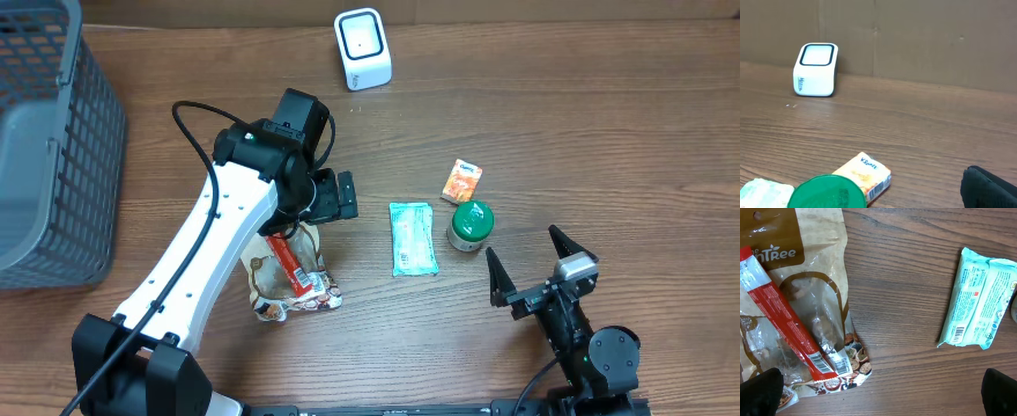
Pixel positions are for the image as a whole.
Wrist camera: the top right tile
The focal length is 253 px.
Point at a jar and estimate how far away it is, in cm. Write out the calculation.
Position in the image: (827, 201)
Opposite edges: (790, 200), (865, 200)
Apparent span = 865 − 790 = 75 px
Physical span ≈ 6.3 cm
Depth = focal length × physical span ÷ apparent span = 253 × 6.3 ÷ 75 = 21.3 cm
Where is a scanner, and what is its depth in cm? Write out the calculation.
Position in the image: (817, 68)
Opposite edges: (794, 67), (835, 71)
Apparent span = √((835 − 794)² + (71 − 67)²) = 41 px
Physical span ≈ 9.2 cm
Depth = focal length × physical span ÷ apparent span = 253 × 9.2 ÷ 41 = 56.8 cm
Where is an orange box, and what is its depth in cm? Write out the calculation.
Position in the image: (863, 175)
Opposite edges: (849, 161), (883, 190)
Apparent span = √((883 − 849)² + (190 − 161)²) = 45 px
Physical span ≈ 5.7 cm
Depth = focal length × physical span ÷ apparent span = 253 × 5.7 ÷ 45 = 32.0 cm
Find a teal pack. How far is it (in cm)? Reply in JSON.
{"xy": [755, 201], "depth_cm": 27.9}
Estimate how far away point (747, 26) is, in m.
0.744
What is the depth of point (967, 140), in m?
0.406
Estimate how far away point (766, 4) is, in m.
0.689
